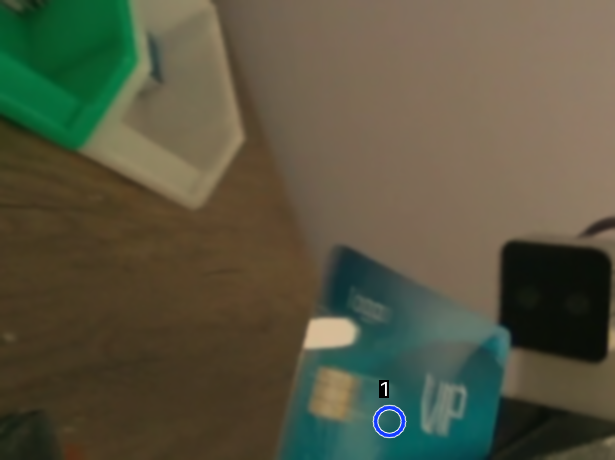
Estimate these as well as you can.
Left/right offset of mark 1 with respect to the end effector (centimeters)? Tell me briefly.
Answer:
0.6 cm right or so.
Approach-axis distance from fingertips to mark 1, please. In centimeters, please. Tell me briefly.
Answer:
About 2.8 cm, forward only.
